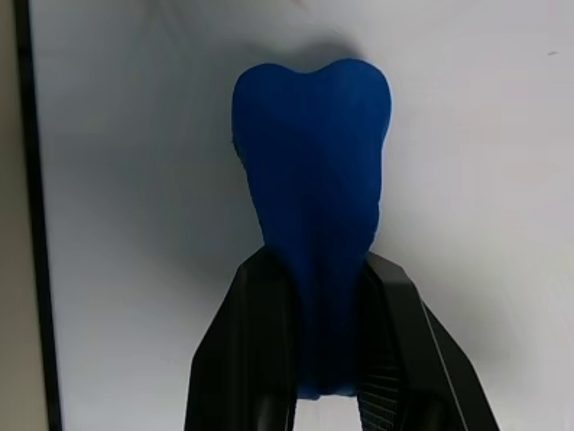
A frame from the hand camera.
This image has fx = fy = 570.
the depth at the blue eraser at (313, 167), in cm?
11.8 centimetres
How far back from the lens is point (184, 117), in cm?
14.6 centimetres
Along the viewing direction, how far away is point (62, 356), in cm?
16.4 centimetres
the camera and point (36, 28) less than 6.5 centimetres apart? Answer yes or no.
no
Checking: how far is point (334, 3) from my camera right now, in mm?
135 millimetres
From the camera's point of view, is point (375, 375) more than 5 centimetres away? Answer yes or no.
yes
